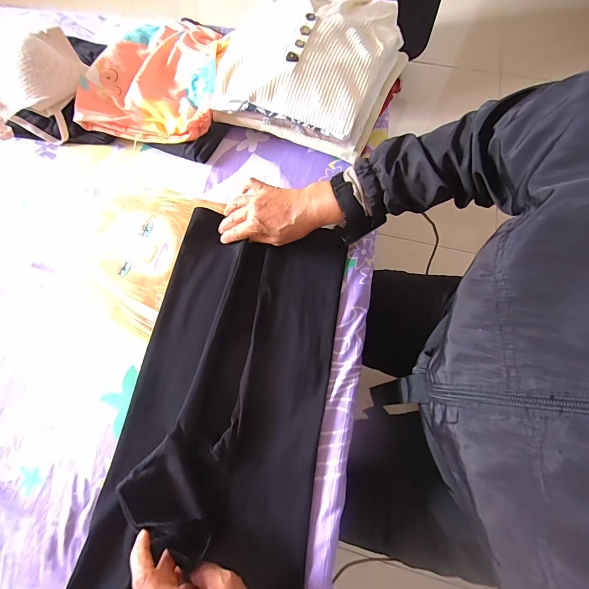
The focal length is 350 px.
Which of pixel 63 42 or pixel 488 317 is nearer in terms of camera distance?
pixel 488 317

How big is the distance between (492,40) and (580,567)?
1.908m

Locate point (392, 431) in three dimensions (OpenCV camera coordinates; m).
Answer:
(0.153, 0.215, 0.576)

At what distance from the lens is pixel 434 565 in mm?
496

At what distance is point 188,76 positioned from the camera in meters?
0.571

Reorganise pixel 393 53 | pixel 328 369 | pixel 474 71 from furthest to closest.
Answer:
pixel 474 71, pixel 393 53, pixel 328 369

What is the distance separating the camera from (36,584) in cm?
39.2

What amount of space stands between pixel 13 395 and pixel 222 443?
28.3cm

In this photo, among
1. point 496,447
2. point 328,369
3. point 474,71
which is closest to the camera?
point 496,447

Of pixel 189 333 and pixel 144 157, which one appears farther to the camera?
pixel 144 157

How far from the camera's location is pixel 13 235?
20.47 inches

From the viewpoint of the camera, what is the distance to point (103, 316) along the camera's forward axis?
0.486m

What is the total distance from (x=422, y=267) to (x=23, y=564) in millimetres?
1029

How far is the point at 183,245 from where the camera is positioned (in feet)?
1.712

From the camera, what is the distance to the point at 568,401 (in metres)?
0.205

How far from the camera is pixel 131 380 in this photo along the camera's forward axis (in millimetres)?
454

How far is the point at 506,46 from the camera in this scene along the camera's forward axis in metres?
1.452

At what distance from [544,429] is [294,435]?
11.24 inches

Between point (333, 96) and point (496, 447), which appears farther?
point (333, 96)

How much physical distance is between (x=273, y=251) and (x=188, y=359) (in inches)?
7.28

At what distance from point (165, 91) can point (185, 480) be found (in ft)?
1.950

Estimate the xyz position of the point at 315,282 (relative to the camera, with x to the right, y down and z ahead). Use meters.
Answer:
(0.029, -0.019, 0.496)

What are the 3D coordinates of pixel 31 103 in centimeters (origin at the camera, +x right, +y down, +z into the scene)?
(-41.4, -30.0, 52.1)
